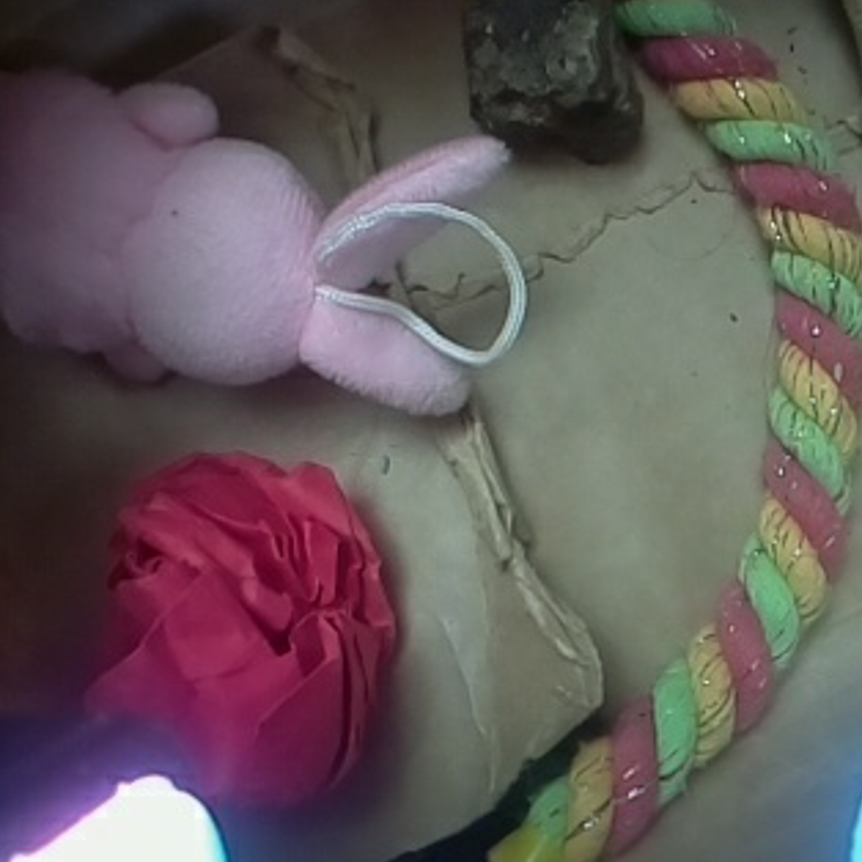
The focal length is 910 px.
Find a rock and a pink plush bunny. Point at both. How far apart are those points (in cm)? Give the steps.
Rock: at (550, 67), depth ≈ 15.8 cm
Pink plush bunny: at (157, 245), depth ≈ 13.9 cm
Offset in the image plane ≈ 7.1 cm
Depth offset = 15.8 − 13.9 = 1.9 cm
Straight-line distance = √(offset in the image plane² + depth offset²) = √(7.1² + 1.9²) = 7.3 cm
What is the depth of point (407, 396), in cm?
15.6
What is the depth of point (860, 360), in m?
0.180
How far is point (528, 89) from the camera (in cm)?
15.9
